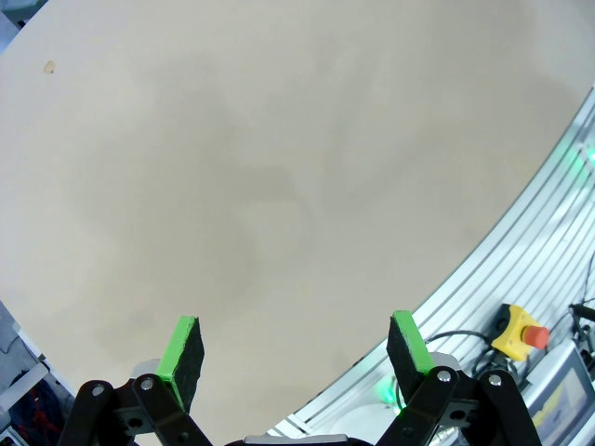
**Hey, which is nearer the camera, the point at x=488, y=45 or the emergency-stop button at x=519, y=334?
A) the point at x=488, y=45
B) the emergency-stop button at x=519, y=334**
A

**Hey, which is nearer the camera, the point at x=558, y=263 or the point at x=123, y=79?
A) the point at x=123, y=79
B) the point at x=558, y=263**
A

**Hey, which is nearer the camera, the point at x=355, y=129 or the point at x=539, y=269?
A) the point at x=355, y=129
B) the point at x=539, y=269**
A

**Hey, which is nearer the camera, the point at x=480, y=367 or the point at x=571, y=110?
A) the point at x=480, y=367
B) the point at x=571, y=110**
B

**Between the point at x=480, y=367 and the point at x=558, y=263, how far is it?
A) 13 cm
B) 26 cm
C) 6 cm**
B

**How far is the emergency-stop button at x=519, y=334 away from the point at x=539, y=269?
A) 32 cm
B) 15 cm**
B

